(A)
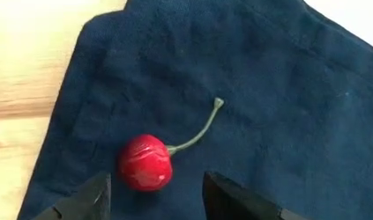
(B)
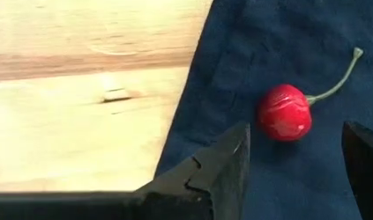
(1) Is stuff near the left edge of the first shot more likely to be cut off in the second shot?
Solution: No
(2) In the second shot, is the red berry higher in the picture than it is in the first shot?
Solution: Yes
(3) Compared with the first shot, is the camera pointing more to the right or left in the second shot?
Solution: Left
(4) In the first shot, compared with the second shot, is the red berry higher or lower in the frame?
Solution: Lower
